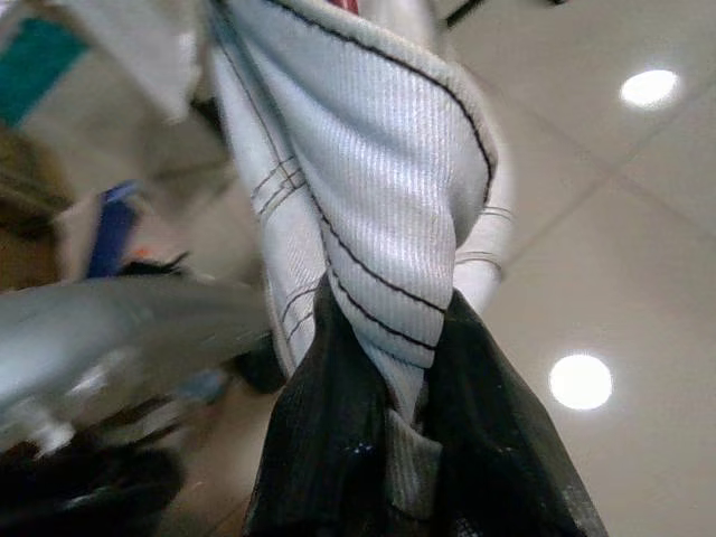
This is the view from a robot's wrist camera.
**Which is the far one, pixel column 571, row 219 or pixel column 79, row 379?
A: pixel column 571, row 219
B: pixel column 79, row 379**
A

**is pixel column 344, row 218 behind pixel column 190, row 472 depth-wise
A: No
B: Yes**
A

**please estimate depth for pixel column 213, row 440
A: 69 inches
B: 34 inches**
B

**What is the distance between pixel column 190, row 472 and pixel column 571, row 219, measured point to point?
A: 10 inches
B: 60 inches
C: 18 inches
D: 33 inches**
D

